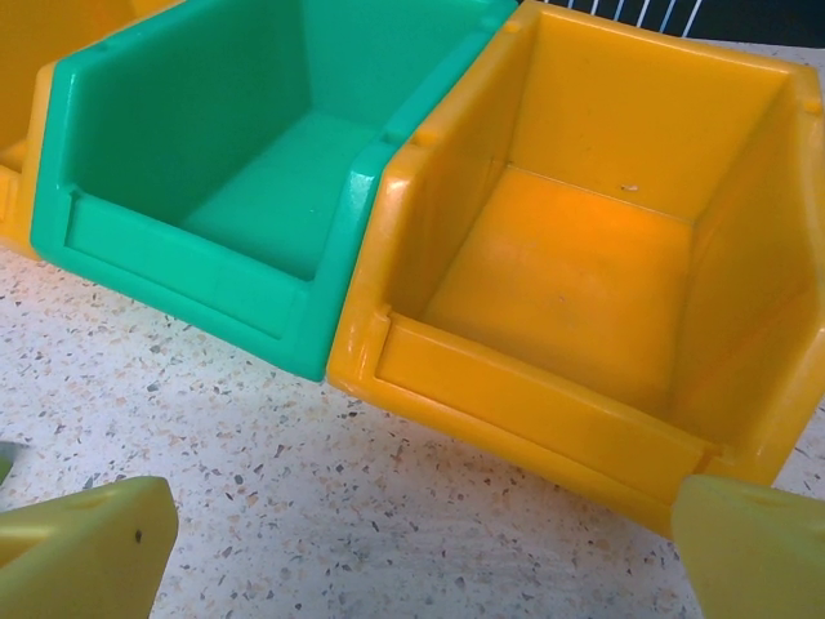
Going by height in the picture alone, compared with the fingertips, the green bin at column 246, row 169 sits higher.
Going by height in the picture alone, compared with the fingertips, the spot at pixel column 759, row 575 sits lower.
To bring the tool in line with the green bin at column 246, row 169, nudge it left.
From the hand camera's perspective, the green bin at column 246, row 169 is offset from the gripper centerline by 25 millimeters up.
